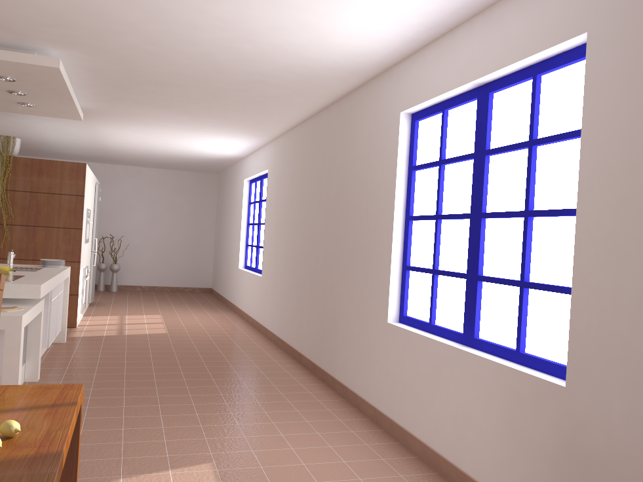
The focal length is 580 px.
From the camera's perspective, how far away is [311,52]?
3912 millimetres

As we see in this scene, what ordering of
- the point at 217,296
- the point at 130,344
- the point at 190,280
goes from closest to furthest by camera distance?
1. the point at 130,344
2. the point at 217,296
3. the point at 190,280

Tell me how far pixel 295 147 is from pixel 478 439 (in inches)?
168

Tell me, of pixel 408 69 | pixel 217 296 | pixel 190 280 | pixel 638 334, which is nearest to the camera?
pixel 638 334

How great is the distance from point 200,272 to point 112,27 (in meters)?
8.78

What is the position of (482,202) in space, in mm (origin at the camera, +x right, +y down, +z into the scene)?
(863, -210, 3124)

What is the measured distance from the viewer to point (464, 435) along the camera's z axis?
9.84ft

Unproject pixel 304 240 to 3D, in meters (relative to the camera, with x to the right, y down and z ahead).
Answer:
(-0.17, 0.00, 5.94)

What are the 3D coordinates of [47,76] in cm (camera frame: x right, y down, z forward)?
(-209, -125, 443)

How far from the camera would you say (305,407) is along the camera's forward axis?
4.28 m

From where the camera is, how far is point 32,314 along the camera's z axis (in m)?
4.08

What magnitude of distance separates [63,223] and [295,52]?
4.34 metres

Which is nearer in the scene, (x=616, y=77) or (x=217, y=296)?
(x=616, y=77)

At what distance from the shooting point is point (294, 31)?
353 cm

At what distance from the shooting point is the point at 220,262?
11246 mm

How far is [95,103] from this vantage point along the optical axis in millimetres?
5925

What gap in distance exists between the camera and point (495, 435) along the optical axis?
2.76 m

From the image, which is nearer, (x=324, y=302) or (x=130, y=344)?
(x=324, y=302)

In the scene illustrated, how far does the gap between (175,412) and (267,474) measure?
3.90ft

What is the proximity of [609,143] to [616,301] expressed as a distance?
0.59 metres

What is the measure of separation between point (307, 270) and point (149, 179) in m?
7.04

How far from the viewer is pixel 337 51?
385 cm

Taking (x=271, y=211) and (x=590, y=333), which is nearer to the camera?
(x=590, y=333)
